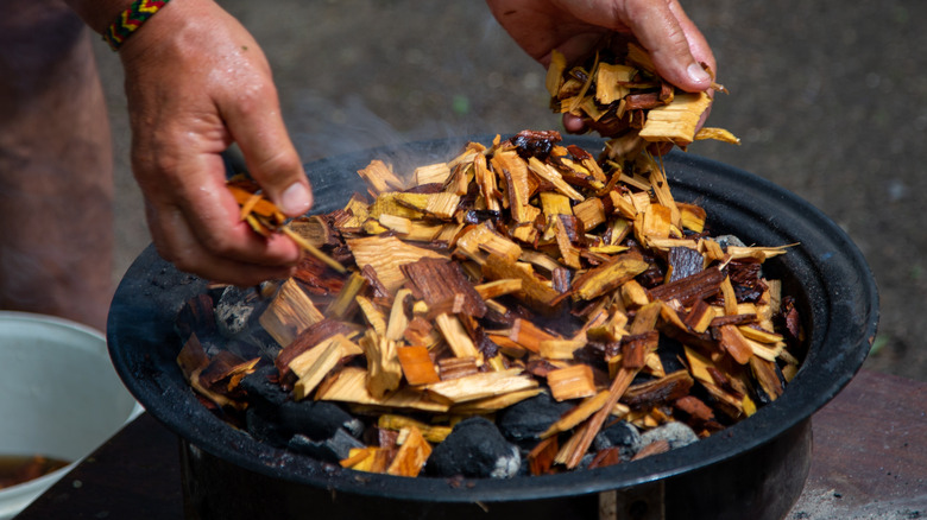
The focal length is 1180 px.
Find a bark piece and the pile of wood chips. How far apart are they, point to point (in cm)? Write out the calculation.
Bark piece: at (289, 314), depth: about 69.8 cm
Pile of wood chips: at (521, 290), depth: about 68.1 cm
Offset across the image: about 13.7 cm
Depth offset = 69.8 - 68.1 = 1.7 cm
Straight-line distance = sqrt(offset across the image^2 + depth offset^2) = sqrt(13.7^2 + 1.7^2) = 13.8 cm
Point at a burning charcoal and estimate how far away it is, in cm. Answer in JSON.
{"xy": [474, 452], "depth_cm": 60.7}
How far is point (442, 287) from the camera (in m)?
0.68
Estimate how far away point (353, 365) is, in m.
0.67
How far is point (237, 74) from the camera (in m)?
0.61
